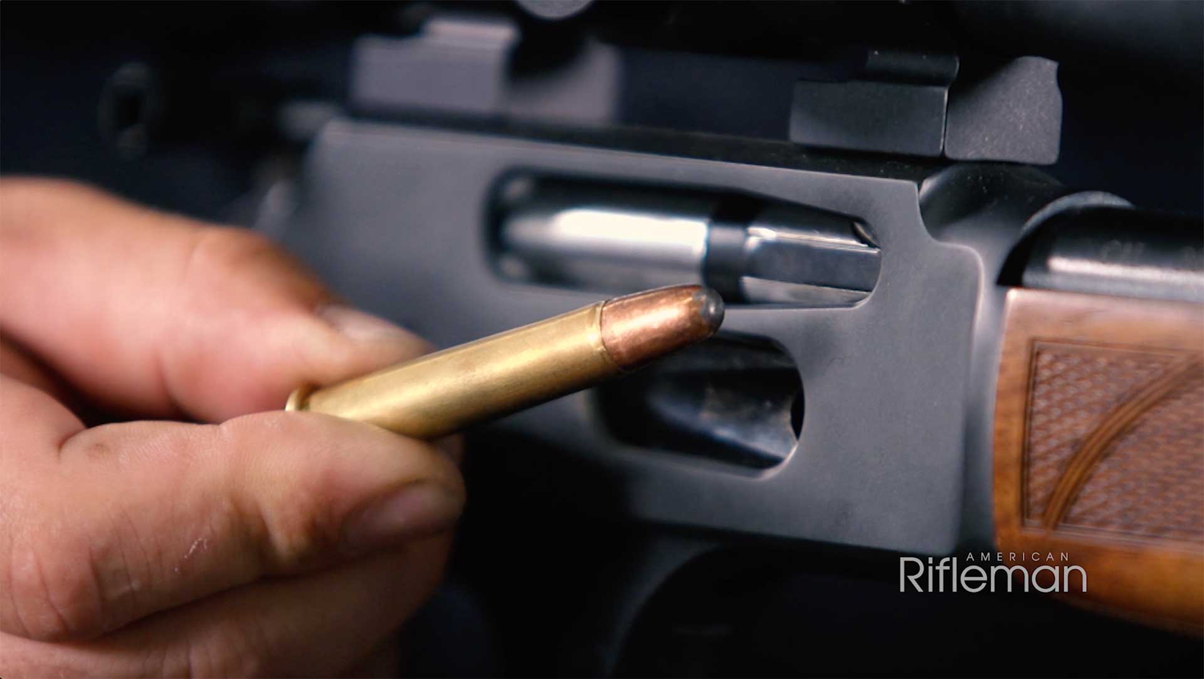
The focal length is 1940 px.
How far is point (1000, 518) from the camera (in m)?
0.273
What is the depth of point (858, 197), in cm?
28.4
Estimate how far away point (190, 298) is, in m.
0.314
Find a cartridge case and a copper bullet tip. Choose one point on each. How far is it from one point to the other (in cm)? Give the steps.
Cartridge case: at (520, 365), depth ~ 27.2 cm
Copper bullet tip: at (659, 323), depth ~ 26.1 cm
Gap across the image ~ 2.0 cm
Depth gap = 27.2 - 26.1 = 1.1 cm
Distance = sqrt(gap across the image**2 + depth gap**2) = sqrt(2.0**2 + 1.1**2) = 2.3 cm
